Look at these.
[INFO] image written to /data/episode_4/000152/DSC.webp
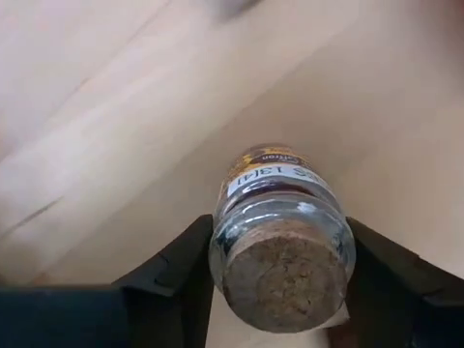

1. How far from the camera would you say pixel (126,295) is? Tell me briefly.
Roughly 0.040 m from the viewpoint.
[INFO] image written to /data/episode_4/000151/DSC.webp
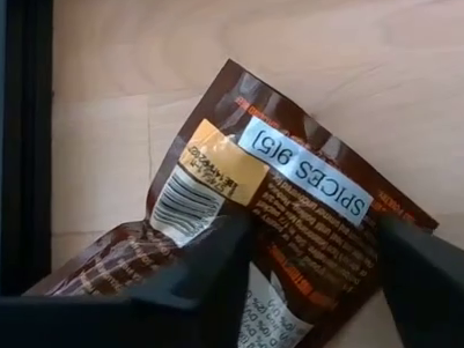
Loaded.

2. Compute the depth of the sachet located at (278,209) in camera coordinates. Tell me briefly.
Estimated at 0.103 m.
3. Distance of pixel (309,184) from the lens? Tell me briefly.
That's 0.100 m.
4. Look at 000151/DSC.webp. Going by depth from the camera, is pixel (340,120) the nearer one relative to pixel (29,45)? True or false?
True.
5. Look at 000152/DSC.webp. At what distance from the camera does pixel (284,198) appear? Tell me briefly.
Close to 0.080 m.
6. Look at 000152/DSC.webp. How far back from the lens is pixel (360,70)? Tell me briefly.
I'd say 0.124 m.
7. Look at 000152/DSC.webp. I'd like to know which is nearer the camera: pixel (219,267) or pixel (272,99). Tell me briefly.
Pixel (219,267) sits closer.
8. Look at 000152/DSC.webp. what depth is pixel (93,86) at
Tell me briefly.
It's roughly 0.126 m from the lens.
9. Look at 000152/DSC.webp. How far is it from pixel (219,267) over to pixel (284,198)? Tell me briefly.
I get 0.024 m.
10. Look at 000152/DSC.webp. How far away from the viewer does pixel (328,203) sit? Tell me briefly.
I'd say 0.084 m.
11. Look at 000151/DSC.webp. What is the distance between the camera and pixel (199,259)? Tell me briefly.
0.075 m from the camera.
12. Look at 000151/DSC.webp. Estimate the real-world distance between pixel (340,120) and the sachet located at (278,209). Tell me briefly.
It comes to 0.037 m.
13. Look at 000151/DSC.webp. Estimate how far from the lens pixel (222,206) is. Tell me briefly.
I'd estimate 0.110 m.
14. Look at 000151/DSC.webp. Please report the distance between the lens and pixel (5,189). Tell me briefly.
0.138 m or so.
